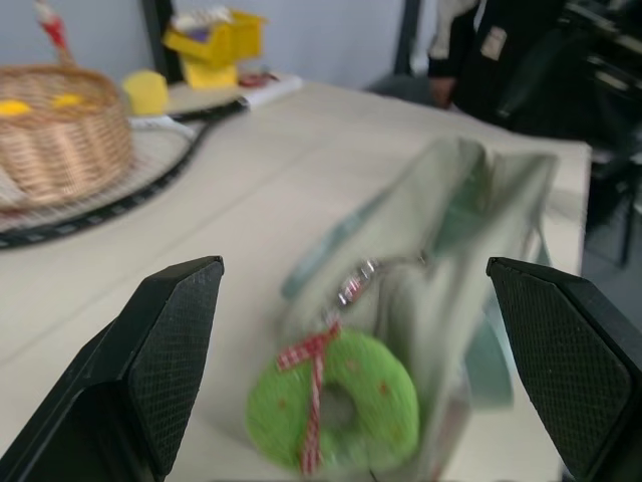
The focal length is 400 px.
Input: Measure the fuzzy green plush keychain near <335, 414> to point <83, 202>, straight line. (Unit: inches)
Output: About 16.7 inches.
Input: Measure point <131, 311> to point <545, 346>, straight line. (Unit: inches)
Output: About 3.1 inches.
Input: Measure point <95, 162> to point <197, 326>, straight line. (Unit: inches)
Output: About 17.3 inches.
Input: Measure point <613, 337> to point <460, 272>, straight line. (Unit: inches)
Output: About 4.2 inches.
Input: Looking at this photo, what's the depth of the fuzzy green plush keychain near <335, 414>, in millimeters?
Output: About 154 millimeters.
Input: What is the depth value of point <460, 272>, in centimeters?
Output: About 16.9 centimeters.
